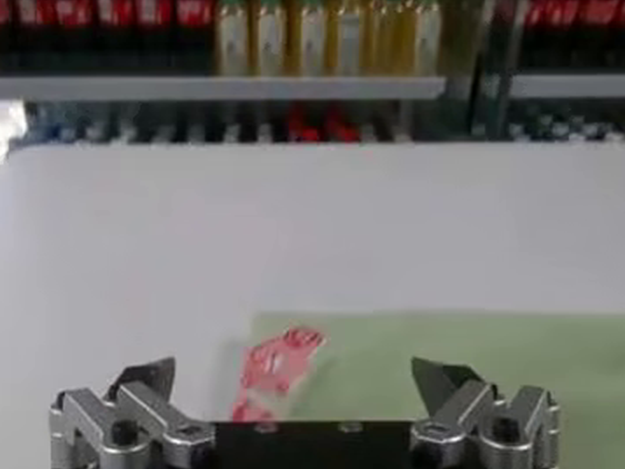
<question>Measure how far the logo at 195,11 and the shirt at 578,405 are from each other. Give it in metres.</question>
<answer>About 0.921 m.</answer>
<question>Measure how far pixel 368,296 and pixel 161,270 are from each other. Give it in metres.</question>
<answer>About 0.141 m.</answer>
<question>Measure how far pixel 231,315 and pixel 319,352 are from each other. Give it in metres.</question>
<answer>About 0.061 m.</answer>
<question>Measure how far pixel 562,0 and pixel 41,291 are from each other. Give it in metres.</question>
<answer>About 1.080 m.</answer>
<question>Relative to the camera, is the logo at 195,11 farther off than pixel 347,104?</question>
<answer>No</answer>
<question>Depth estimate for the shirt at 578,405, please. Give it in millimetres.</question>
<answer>Roughly 311 mm.</answer>
